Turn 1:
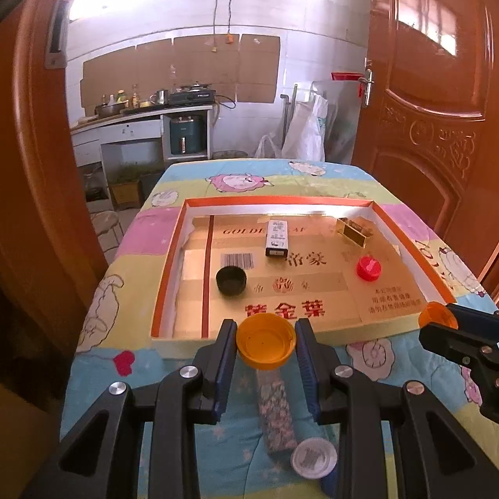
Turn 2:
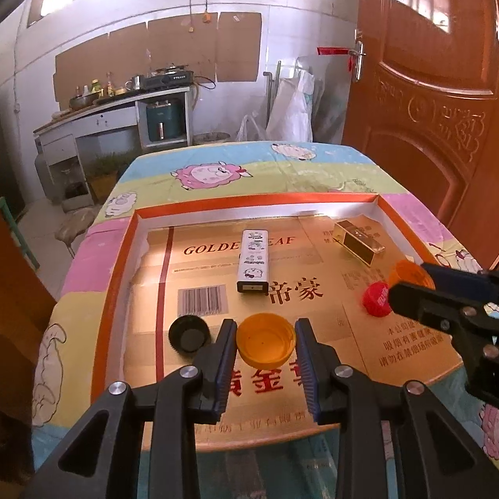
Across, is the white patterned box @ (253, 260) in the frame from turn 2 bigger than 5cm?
nope

